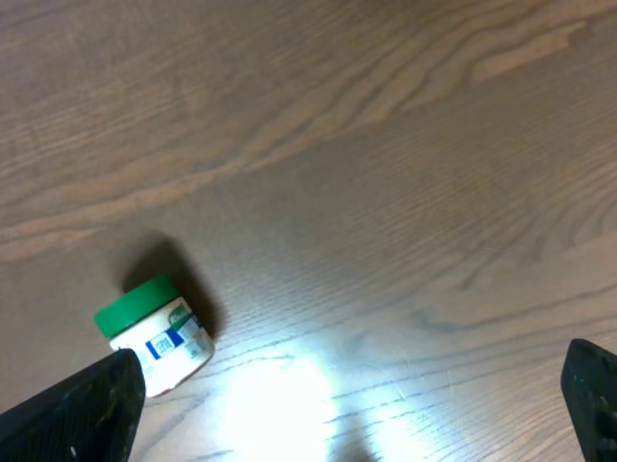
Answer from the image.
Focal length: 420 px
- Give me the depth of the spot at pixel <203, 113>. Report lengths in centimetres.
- ~39.0 cm
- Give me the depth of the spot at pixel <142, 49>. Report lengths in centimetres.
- ~38.9 cm
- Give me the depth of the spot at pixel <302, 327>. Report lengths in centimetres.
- ~39.9 cm
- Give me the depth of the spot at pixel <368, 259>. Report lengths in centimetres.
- ~39.1 cm
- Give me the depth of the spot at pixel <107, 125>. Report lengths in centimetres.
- ~39.5 cm
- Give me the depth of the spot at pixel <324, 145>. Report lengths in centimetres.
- ~38.6 cm
